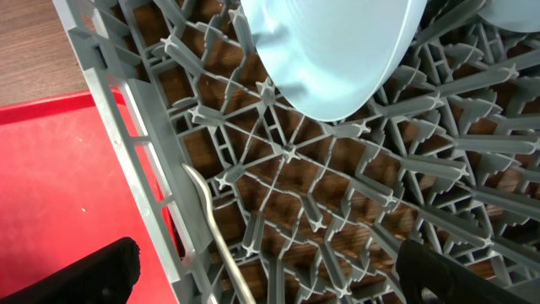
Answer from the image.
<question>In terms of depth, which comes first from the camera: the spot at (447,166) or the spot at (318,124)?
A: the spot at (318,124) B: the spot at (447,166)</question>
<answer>B: the spot at (447,166)</answer>
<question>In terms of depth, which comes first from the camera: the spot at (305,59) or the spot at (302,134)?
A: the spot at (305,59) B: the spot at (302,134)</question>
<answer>A: the spot at (305,59)</answer>
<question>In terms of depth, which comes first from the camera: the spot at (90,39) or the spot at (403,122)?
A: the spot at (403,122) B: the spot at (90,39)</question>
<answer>B: the spot at (90,39)</answer>
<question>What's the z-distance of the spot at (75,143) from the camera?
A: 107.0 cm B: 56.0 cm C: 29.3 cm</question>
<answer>C: 29.3 cm</answer>
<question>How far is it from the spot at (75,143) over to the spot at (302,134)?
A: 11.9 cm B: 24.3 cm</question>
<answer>B: 24.3 cm</answer>
